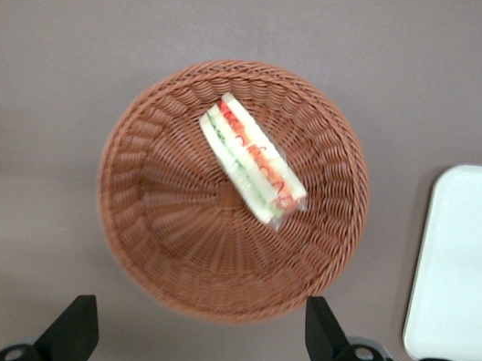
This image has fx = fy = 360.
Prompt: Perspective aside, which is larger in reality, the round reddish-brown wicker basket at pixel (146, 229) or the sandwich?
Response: The round reddish-brown wicker basket.

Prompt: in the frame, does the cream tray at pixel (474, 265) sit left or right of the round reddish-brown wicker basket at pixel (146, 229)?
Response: Right.

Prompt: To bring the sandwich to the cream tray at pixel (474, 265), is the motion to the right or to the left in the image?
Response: Right.

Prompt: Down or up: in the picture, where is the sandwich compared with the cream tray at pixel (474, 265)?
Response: Up.

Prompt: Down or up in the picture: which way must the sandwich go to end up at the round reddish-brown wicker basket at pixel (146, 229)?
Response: Down.

